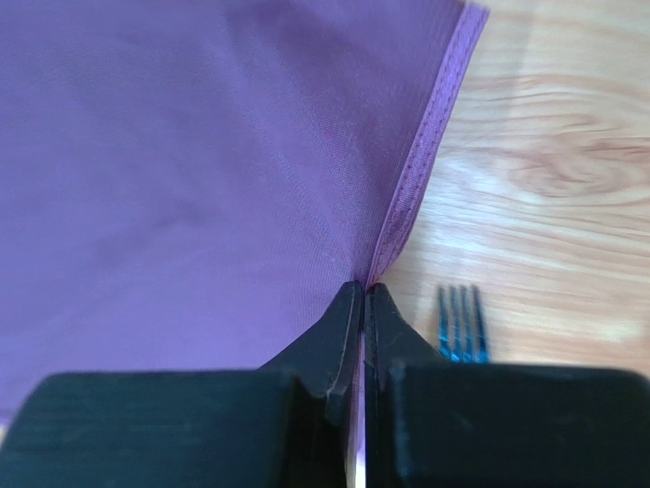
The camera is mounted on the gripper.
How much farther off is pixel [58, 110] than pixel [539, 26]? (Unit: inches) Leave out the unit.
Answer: 1.2
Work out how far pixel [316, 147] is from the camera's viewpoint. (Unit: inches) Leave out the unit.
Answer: 7.0
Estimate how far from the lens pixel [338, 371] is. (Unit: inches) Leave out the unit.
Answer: 3.0
